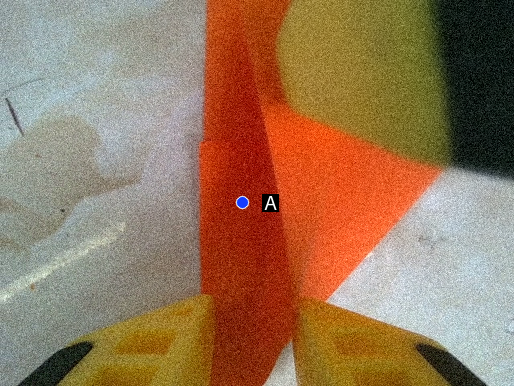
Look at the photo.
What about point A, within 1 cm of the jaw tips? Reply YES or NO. NO.
